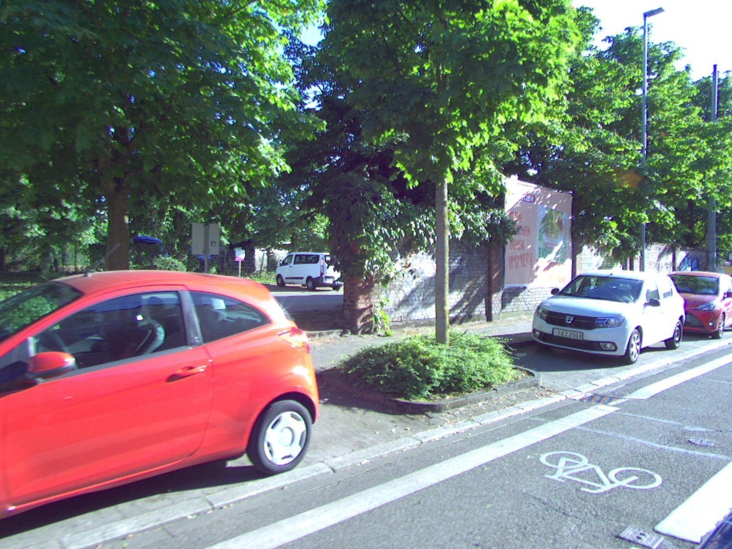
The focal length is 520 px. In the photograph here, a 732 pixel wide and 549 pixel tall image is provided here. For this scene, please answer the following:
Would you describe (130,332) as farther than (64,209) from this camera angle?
No

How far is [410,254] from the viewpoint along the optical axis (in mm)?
10886

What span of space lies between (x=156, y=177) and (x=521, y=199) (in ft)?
31.5

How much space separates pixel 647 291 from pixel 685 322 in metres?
2.28

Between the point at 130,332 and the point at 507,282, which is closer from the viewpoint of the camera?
the point at 130,332

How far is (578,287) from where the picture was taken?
1035cm

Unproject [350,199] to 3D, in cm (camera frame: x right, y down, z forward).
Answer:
(-29, -133, 951)

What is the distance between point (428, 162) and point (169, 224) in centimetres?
2403

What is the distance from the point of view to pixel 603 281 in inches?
406

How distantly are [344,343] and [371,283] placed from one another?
5.57 feet

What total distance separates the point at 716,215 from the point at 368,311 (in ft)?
71.2

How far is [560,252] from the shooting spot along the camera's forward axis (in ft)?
50.6

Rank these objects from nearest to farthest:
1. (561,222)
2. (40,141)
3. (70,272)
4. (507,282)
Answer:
(70,272) → (40,141) → (507,282) → (561,222)

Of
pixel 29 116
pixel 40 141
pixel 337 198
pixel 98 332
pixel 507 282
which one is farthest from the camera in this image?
pixel 507 282

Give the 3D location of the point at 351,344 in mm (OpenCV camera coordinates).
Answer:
(-253, 1118, 8616)

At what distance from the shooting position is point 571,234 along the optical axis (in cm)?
1579

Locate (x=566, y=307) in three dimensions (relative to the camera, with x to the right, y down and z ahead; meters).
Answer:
(3.54, 0.56, 9.57)

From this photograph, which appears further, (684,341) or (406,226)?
(684,341)

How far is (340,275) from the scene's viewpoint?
10.1m

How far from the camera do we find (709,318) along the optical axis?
1279 centimetres

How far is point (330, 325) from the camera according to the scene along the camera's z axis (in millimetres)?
9697

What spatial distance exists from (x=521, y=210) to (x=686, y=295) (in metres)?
4.16

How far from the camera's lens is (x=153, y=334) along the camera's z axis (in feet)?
13.6
